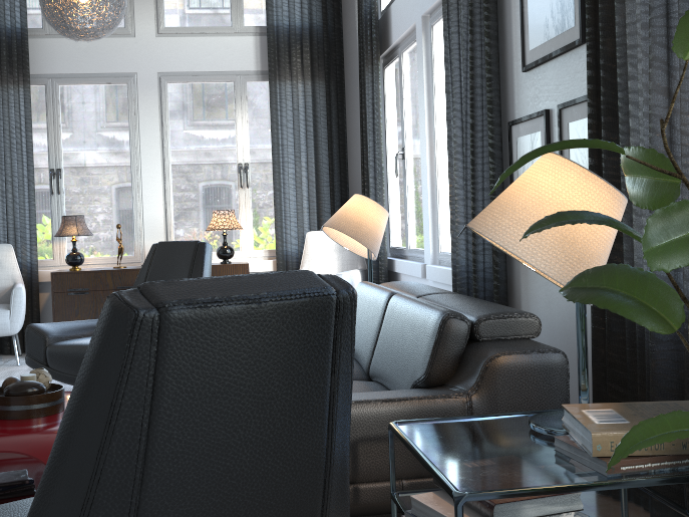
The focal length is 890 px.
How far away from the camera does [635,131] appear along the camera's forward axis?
253cm

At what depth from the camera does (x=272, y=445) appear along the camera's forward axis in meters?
1.27

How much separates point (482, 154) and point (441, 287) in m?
1.30

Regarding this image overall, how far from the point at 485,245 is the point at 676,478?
95.4 inches

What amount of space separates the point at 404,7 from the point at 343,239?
6.15ft

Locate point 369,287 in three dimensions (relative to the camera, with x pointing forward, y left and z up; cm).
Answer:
(361, -10, -12)

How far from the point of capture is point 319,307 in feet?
4.15

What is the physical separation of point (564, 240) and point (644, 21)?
87cm

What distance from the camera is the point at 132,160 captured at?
267 inches

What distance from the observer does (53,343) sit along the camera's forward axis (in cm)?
424

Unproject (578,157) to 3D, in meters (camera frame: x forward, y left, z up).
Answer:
(3.12, -0.82, 0.35)

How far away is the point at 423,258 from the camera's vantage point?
5.67m

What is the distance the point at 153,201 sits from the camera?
22.4 ft

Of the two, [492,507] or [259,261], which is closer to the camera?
[492,507]

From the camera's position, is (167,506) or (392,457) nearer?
(167,506)

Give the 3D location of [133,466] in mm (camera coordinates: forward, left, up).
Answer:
(1161, 275, -271)

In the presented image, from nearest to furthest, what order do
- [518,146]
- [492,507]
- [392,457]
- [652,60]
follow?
[492,507] → [392,457] → [652,60] → [518,146]

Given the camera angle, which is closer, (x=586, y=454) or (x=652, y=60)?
(x=586, y=454)

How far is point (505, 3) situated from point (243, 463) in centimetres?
303

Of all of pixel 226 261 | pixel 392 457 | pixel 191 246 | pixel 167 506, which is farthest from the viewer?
pixel 226 261

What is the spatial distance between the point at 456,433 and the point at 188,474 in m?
0.92

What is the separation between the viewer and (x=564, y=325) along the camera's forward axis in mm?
3352

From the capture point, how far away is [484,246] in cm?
397
